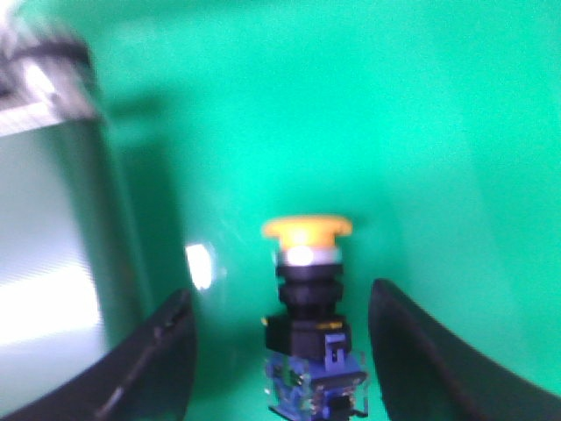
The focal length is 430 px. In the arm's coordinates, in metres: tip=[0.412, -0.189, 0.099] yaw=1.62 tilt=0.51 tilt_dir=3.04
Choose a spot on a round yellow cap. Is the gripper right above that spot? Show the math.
Round yellow cap: at (312, 230)
Where the gripper would land: (277, 302)
Gap right in the picture: about 0.013 m
Gap up in the picture: about 0.026 m
Picture right, in the arm's axes = (cos(yaw), sin(yaw)) = (cos(1.62), sin(1.62)) = (-0.049, 0.999)
Picture up, in the arm's axes = (-sin(yaw), cos(yaw)) = (-0.999, -0.049)
Move = gap right * picture right + gap up * picture up = 0.013 * (-0.049, 0.999) + 0.026 * (-0.999, -0.049) = (-0.027, 0.012) m
New position = tip + move = (0.412, -0.189) + (-0.027, 0.012) = (0.385, -0.177) m
Distance to move = sqrt((-0.027)^2 + 0.012^2) = 0.030 m
Lined up (within 0.02 m)? 0.030 >= 0.02, so no
